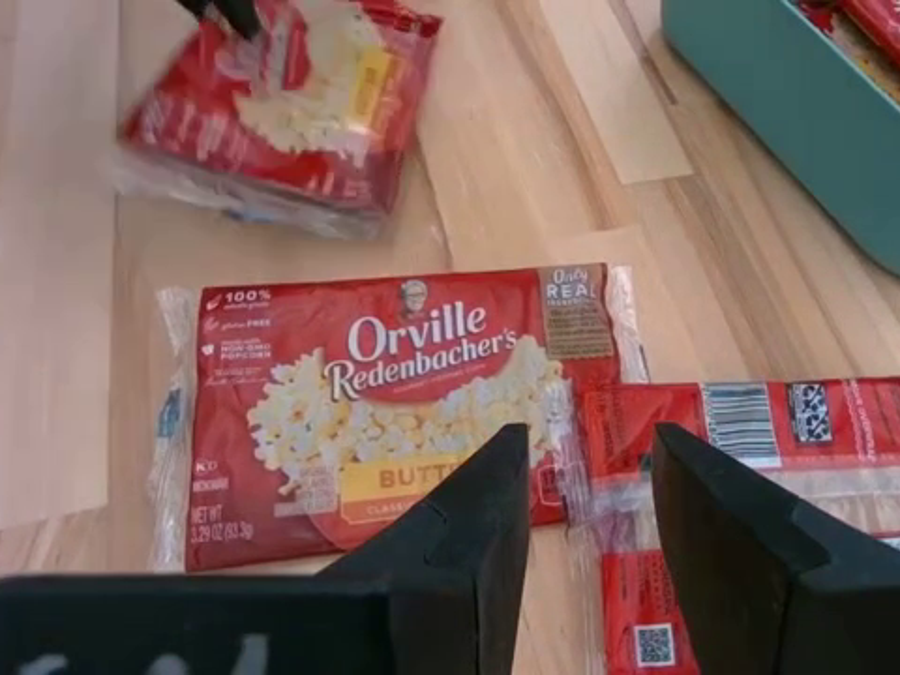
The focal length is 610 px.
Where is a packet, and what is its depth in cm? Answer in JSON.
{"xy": [267, 134], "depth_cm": 25.8}
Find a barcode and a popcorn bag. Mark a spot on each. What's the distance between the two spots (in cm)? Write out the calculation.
Barcode: pixel (737, 409), depth ≈ 23.4 cm
Popcorn bag: pixel (349, 383), depth ≈ 22.5 cm
Difference in the image plane ≈ 14.6 cm
Depth difference = 23.4 - 22.5 = 0.9 cm
Distance = sqrt(difference in the image plane^2 + depth difference^2) = sqrt(14.6^2 + 0.9^2) = 14.6 cm
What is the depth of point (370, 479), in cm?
21.3
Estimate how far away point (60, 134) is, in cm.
28.2
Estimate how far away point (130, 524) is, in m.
0.21
